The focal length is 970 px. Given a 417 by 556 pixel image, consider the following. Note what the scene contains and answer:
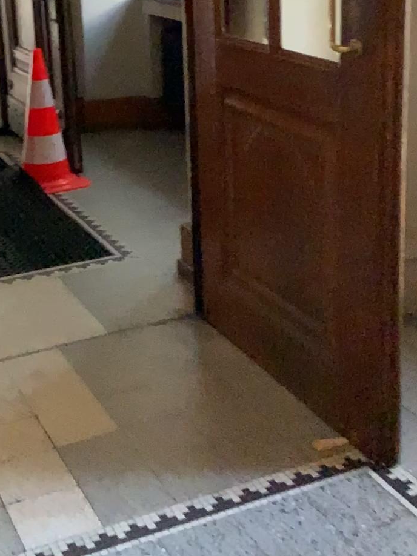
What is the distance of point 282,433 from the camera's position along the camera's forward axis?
282 centimetres

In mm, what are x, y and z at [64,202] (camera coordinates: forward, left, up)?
(4907, 734, 383)

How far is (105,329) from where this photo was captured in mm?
3520

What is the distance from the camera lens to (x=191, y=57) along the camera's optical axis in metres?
3.24

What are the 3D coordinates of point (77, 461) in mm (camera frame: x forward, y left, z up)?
(2727, 358, -497)

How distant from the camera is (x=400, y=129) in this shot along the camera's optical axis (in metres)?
3.31

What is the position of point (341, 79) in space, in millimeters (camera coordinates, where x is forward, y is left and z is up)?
(2467, -343, 509)

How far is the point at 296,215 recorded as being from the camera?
2851mm

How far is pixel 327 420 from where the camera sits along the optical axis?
2.87 meters

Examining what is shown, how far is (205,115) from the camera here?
320 cm

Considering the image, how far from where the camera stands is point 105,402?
9.93 ft

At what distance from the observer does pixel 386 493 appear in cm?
257
